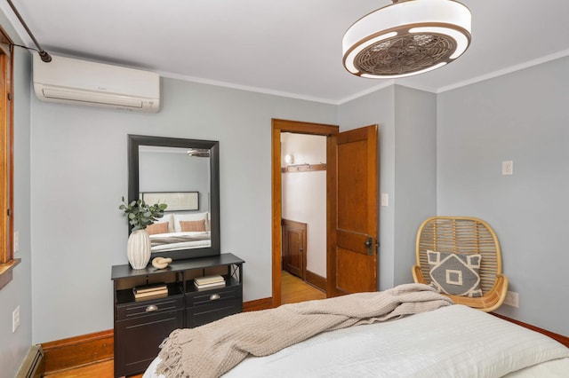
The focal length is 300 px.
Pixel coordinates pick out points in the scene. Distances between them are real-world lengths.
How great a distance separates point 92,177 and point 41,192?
0.36m

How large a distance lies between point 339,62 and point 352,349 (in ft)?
7.17

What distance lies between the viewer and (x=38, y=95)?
2182 millimetres

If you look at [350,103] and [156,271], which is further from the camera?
[350,103]

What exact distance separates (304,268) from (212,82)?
2835 millimetres

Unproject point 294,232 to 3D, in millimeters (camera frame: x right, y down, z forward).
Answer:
(159, 669, 4730)

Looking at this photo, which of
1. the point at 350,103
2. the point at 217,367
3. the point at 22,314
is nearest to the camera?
the point at 217,367

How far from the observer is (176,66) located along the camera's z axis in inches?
105

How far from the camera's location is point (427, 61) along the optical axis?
5.02 ft

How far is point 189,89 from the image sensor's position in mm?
2900

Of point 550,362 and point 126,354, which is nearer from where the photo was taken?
point 550,362

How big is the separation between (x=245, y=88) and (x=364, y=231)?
6.31ft

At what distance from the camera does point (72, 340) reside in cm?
242

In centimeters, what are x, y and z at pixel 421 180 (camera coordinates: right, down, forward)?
(145, -9, 322)

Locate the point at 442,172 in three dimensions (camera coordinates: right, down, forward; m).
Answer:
(1.71, -0.18, 3.30)

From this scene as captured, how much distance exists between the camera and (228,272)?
3.00m

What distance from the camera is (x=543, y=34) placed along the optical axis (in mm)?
2119

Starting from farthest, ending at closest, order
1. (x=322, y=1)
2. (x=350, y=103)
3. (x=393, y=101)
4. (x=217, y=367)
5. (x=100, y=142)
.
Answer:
(x=350, y=103) → (x=393, y=101) → (x=100, y=142) → (x=322, y=1) → (x=217, y=367)

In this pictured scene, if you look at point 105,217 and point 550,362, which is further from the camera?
point 105,217

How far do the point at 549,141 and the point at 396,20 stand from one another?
221 cm

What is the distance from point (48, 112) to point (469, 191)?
380cm

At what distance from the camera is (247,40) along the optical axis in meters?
2.20

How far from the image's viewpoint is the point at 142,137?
2.65 m
